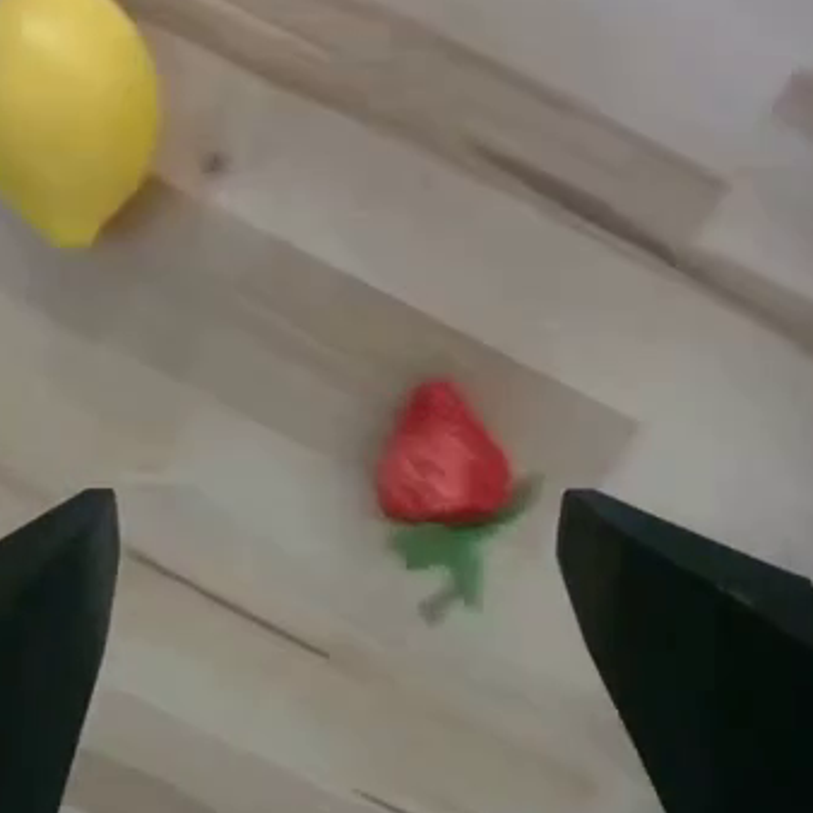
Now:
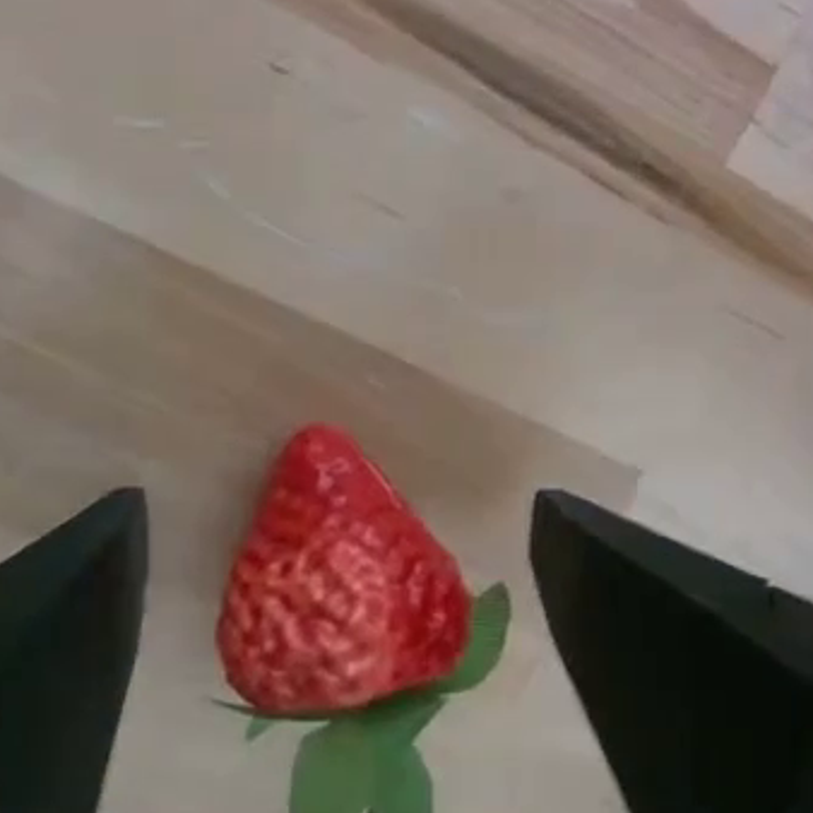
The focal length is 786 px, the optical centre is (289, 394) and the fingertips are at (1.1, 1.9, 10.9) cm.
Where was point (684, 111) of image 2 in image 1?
[668, 210]
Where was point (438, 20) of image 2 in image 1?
[520, 163]
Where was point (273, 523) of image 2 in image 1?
[418, 431]
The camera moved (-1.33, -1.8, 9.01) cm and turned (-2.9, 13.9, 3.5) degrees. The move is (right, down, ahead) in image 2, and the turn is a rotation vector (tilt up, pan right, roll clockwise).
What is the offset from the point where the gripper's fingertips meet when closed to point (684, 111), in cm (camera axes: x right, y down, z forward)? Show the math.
In image 1: (668, 210)
Lens distortion: small
With the camera's turn undone = (668, 210) rotated by (2.9, -13.9, -3.5) degrees = (445, 168)
Disparity in x = 445 - 684 = -239 px
Pixels from centre = 445 - 289 = 156 px
Depth = (focal length · move right - pixels from centre · move ahead) / disparity = (786 · (-1.33) - 156 · 9.01) / (-239) = (-1045.38 - 1405.56) / (-239) = -2450.94 / (-239) = 10.3 cm
Right of the camera = (x - centre x) · depth / focal length = (684 - 289) · 10.3 / 786 = 5.2 cm
Down from the camera = (y - centre y) · depth / focal length = (111 - 394) · 10.3 / 786 = -3.7 cm
Offset = (right, down, depth) - fingertips = (5.2, -3.7, 10.3) - (1.1, 1.9, 10.9) = (4.1, -5.6, -0.6) cm
Is that point where the fingertips would close? no
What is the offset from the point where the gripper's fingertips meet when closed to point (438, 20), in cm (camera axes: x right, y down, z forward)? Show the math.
In image 1: (520, 163)
Lens distortion: small
With the camera's turn undone = (520, 163) rotated by (2.9, -13.9, -3.5) degrees = (310, 121)
Disparity in x = 310 - 438 = -128 px
Pixels from centre = 310 - 289 = 21 px
Depth = (focal length · move right - pixels from centre · move ahead) / disparity = (786 · (-1.33) - 21 · 9.01) / (-128) = (-1045.38 - 189.21) / (-128) = -1234.59 / (-128) = 9.6 cm
Right of the camera = (x - centre x) · depth / focal length = (438 - 289) · 9.6 / 786 = 1.8 cm
Down from the camera = (y - centre y) · depth / focal length = (20 - 394) · 9.6 / 786 = -4.6 cm
Offset = (right, down, depth) - fingertips = (1.8, -4.6, 9.6) - (1.1, 1.9, 10.9) = (0.7, -6.5, -1.3) cm
Is that point where the fingertips would close? no
